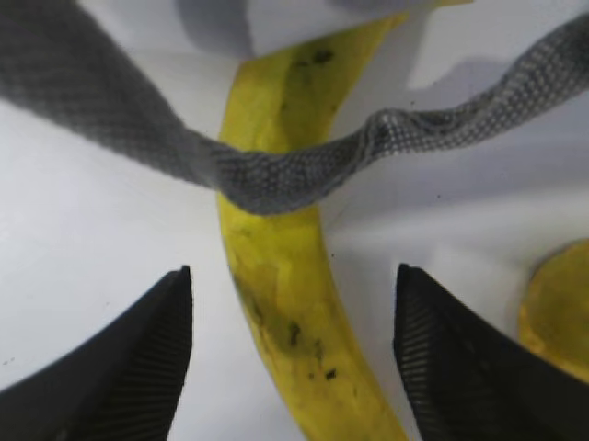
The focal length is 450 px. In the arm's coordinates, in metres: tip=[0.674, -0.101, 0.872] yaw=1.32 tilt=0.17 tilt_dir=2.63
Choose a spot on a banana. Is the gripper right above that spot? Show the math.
Banana: at (267, 100)
Going straight down, the gripper lands at: (287, 260)
Error right in the image ≈ -0.006 m
Error up in the image ≈ 0.050 m
Image right, in the arm's axes = (cos(yaw), sin(yaw)) = (cos(1.32), sin(1.32)) = (0.248, 0.969)
Image up, in the arm's axes = (-sin(yaw), cos(yaw)) = (-0.969, 0.248)
Move = error right × image right + error up × image up = -0.006 × (0.248, 0.969) + 0.050 × (-0.969, 0.248) = (-0.050, 0.007) m
Goal = tip + move = (0.674, -0.101) + (-0.050, 0.007) = (0.624, -0.094) m
Distance to move = √((-0.050)² + 0.007²) = 0.050 m
Lined up (within 0.02 m)? 0.050 ≥ 0.02, so no
